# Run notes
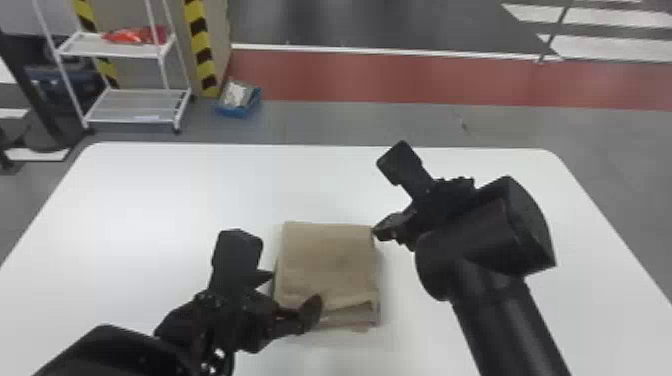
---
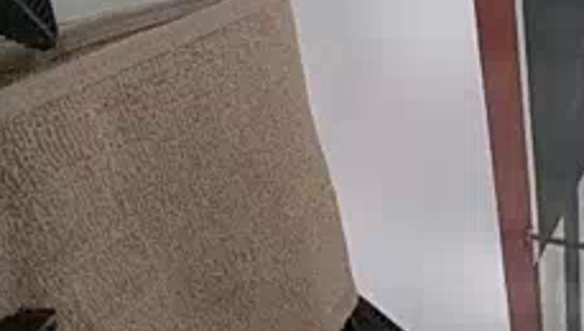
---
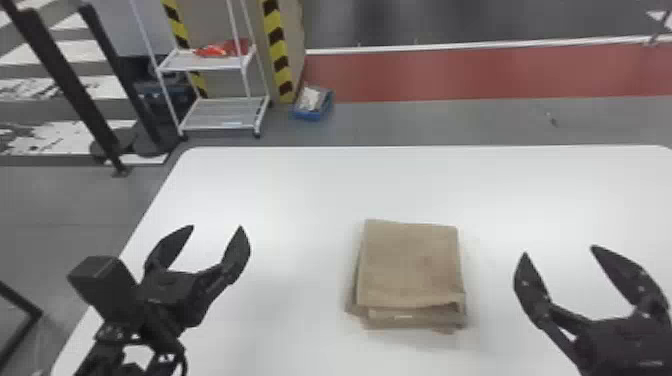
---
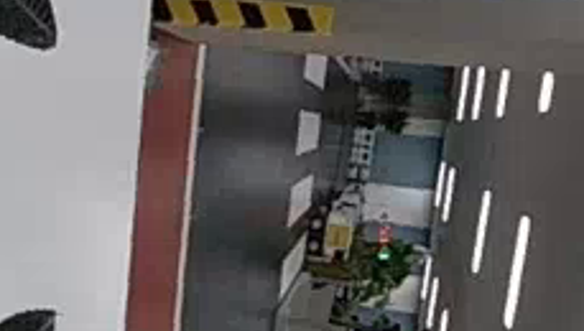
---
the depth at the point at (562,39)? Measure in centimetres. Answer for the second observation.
Depth: 356.9 centimetres.
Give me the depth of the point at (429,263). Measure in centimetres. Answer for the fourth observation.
Roughly 1203.6 centimetres.
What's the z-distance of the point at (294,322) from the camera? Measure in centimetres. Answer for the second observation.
The camera is 26.4 centimetres from the point at (294,322).
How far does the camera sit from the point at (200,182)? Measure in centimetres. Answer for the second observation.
Depth: 22.2 centimetres.
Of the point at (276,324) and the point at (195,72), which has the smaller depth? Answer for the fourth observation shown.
The point at (195,72) is in front.
